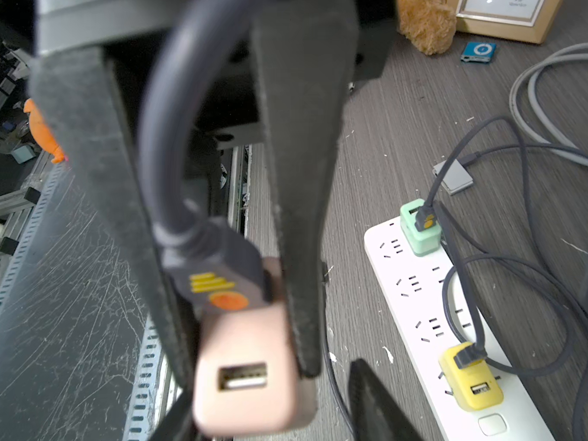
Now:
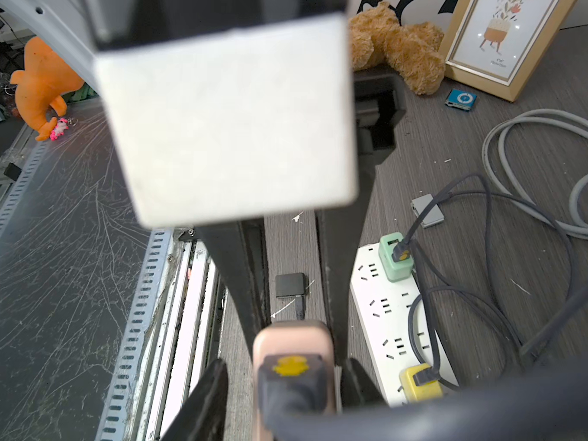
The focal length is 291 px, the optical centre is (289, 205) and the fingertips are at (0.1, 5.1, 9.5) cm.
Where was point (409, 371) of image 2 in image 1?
[448, 353]
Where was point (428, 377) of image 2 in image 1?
[471, 355]
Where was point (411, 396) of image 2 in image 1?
[454, 382]
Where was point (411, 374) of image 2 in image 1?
[451, 356]
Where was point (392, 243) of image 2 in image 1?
[414, 211]
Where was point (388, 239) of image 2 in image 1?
[409, 208]
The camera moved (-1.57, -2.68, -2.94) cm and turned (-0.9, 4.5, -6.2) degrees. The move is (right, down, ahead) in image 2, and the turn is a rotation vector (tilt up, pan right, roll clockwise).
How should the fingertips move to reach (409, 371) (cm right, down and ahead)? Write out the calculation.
Match in image 1: (448, 353)
Lens distortion: small, but non-square pixels can throw off triangulation
Estimated depth ≈ 27.0 cm
Right of the camera ≈ 11.2 cm
Down from the camera ≈ 14.4 cm
From the fingertips = (right, down, depth) - fingertips = (11.2, 14.4, 27.0) - (0.1, 5.1, 9.5) = (11.1, 9.3, 17.5) cm
Between the fingers? no
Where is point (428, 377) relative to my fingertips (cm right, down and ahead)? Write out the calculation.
Match in image 1: (471, 355)
Lens distortion: small, but non-square pixels can throw off triangulation
Estimated depth ≈ 24.4 cm
Right of the camera ≈ 11.7 cm
Down from the camera ≈ 13.4 cm
From the fingertips = (right, down, depth) - fingertips = (11.7, 13.4, 24.4) - (0.1, 5.1, 9.5) = (11.6, 8.3, 14.9) cm
Between the fingers? no
